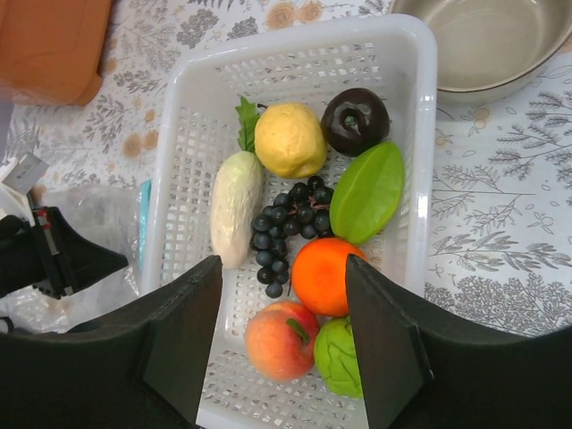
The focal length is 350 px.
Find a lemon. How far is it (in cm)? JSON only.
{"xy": [290, 147], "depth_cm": 33.0}
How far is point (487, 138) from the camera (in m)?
0.325
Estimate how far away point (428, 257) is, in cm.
33.7
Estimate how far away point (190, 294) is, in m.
0.102
